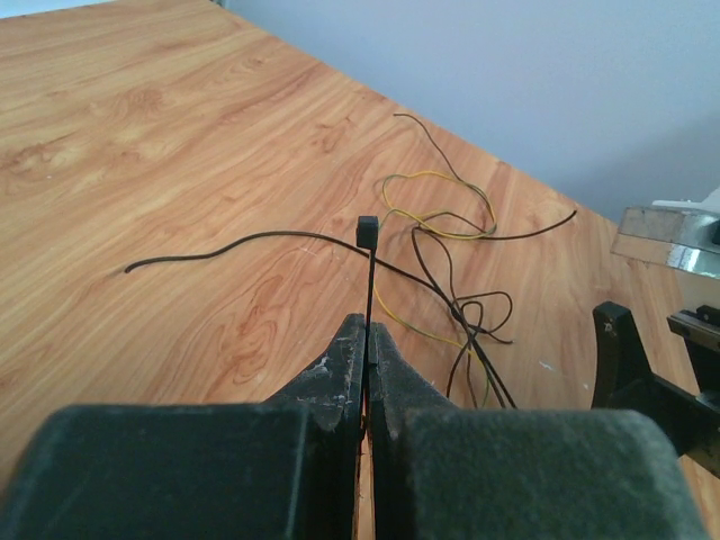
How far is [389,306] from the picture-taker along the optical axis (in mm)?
307

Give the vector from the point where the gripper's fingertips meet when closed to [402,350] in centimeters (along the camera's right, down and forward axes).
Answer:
(2.4, 3.1, 13.5)

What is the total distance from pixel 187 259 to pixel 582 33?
1.619 feet

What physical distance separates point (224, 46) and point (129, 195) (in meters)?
0.274

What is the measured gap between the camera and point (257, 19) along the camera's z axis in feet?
2.007

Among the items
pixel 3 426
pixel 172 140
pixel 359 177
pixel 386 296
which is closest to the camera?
pixel 3 426

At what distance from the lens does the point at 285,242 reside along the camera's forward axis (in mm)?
312

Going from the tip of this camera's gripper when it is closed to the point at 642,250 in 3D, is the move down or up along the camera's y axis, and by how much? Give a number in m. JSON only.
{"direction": "up", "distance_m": 0.028}

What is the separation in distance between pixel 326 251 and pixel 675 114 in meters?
0.463

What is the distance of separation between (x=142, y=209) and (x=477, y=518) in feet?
0.997

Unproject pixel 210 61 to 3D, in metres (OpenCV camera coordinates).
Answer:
(-0.160, -0.218, 0.445)

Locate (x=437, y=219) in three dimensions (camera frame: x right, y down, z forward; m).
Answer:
(0.064, -0.049, 0.399)

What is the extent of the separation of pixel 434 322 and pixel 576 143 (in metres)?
0.388

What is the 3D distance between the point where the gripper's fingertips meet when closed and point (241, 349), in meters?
0.120

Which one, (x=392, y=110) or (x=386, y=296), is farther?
(x=392, y=110)

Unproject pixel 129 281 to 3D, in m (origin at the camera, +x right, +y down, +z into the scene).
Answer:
(-0.134, 0.004, 0.247)

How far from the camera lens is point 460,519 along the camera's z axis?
0.029 metres

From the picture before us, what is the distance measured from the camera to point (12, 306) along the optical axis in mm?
214

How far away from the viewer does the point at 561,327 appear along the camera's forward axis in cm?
36.0

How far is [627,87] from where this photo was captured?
1.662 feet

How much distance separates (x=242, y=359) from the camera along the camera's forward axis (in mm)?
240

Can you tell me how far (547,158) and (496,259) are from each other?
26.7 cm

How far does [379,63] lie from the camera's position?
58.7 cm

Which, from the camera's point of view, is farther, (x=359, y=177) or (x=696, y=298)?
(x=359, y=177)

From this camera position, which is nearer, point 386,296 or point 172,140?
point 386,296

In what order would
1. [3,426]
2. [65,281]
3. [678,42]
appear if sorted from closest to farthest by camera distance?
[3,426]
[65,281]
[678,42]

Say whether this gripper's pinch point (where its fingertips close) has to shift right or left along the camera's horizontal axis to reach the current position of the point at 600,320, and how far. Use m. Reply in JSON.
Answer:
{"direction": "right", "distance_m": 0.127}
